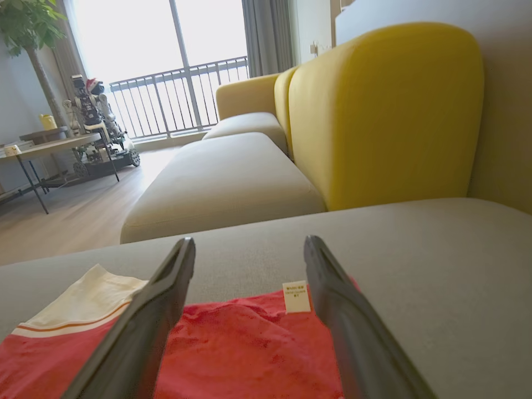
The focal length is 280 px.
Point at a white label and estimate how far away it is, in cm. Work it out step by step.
Position in the image: (295, 290)
Endpoints: (294, 282), (298, 312)
Apparent span = sqrt((298 - 294)^2 + (312 - 282)^2) = 30 px
Actual span ≈ 3.4 cm
Distance from the camera = focal length * actual span / apparent span = 280 * 3.4 / 30 = 31.7 cm
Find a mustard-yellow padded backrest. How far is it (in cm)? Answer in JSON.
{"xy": [386, 96], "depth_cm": 54.9}
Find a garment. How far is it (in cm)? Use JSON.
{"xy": [248, 351], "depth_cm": 25.3}
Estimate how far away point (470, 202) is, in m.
0.486
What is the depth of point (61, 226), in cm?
171.4
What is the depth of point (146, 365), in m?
0.065
